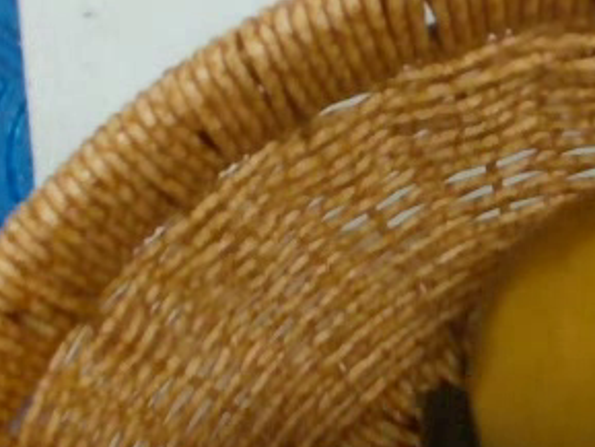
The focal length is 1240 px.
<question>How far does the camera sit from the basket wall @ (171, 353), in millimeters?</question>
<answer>229 millimeters.</answer>
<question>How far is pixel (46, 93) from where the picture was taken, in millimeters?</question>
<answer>325 millimeters.</answer>
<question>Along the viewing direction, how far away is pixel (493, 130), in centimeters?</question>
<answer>21.8 centimeters.</answer>
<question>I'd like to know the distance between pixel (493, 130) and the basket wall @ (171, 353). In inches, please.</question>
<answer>2.8 inches.</answer>
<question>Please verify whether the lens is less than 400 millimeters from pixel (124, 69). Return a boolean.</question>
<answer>True</answer>
